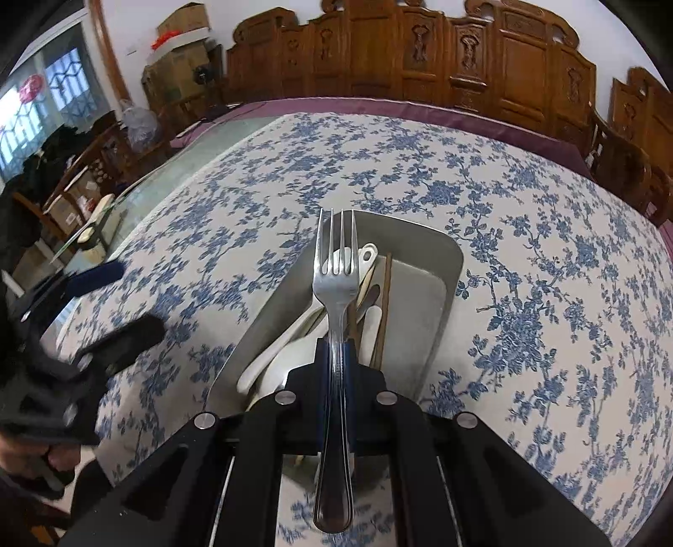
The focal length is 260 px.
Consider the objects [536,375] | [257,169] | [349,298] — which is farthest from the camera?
[257,169]

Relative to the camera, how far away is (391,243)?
237mm

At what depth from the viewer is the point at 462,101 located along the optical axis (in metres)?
0.795

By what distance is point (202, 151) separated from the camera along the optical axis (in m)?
0.570

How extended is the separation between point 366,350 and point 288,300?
0.073 m

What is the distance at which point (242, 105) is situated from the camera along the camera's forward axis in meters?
1.273

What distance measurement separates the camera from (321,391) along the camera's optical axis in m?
0.085

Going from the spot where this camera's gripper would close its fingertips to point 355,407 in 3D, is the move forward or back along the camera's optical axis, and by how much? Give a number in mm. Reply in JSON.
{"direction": "back", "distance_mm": 51}

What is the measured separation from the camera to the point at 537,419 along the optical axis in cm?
14.2

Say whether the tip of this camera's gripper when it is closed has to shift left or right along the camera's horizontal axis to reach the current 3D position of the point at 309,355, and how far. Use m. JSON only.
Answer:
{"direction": "left", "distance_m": 0.020}

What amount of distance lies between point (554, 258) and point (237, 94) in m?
1.896

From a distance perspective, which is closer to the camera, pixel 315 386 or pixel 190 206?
pixel 315 386

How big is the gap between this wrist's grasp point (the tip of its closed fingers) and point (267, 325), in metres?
0.080

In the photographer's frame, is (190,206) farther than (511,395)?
Yes

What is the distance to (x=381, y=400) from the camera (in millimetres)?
77

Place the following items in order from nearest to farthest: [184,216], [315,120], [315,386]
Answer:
[315,386] < [184,216] < [315,120]

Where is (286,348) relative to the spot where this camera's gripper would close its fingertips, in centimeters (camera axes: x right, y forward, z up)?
(-3.8, 6.2, -1.2)

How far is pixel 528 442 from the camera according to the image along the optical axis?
0.134 meters

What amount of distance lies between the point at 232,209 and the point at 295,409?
13.72 inches

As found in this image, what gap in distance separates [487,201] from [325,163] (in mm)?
258

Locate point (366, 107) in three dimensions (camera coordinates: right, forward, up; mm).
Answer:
(132, 882, 729)

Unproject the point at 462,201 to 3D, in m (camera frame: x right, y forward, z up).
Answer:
(0.168, 0.300, 0.109)

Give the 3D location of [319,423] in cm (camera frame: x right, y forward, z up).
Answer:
(-0.5, 7.1, -4.3)

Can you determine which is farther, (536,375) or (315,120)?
(315,120)

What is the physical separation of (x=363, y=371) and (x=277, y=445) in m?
0.047

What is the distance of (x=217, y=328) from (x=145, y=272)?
191 millimetres

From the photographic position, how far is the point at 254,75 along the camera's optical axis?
3.836ft
